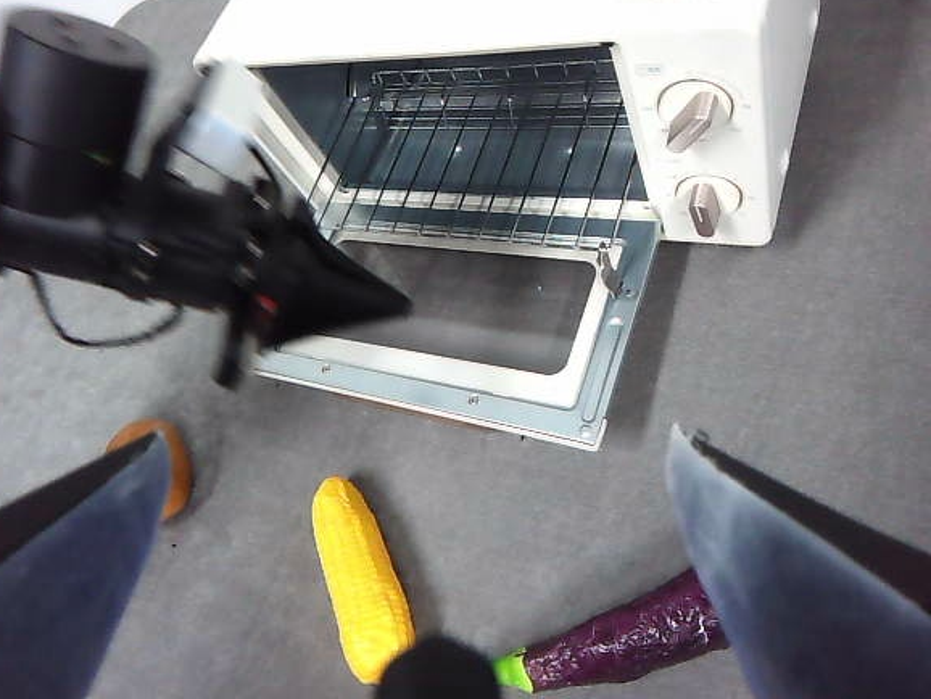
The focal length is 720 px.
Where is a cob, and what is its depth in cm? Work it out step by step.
Location: (368, 595)
Endpoints: (328, 586), (393, 570)
Size in pixels = √((393 - 328)² + (586 - 570)²) = 67 px
Physical size ≈ 4.1 cm
Depth = focal length × physical size / size in pixels = 720 × 4.1 / 67 = 44.1 cm
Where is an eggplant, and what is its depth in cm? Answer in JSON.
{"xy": [664, 627], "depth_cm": 37.8}
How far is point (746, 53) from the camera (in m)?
0.34
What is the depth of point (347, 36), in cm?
43.7
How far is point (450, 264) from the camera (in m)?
0.59
